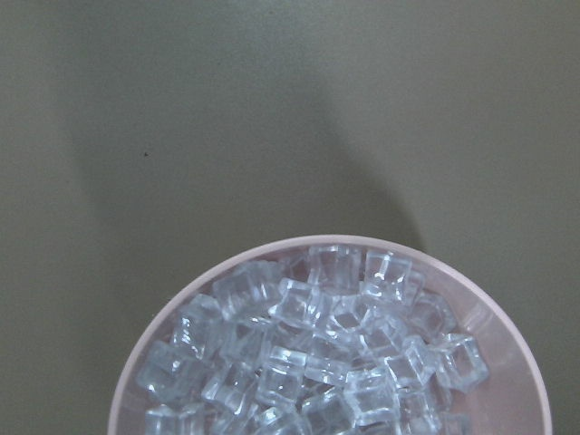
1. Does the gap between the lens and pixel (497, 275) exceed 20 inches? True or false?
False
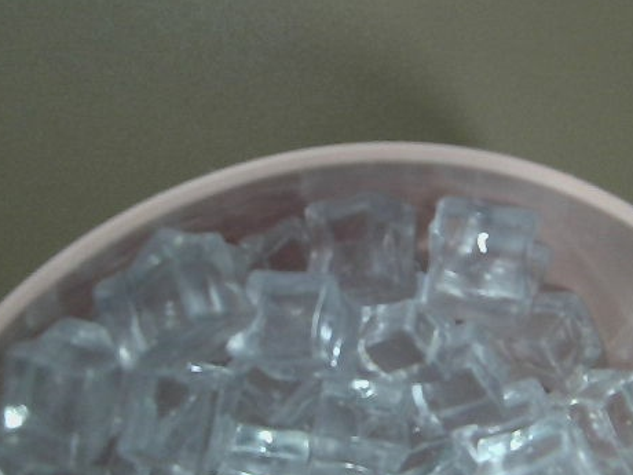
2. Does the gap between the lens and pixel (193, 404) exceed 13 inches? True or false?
False
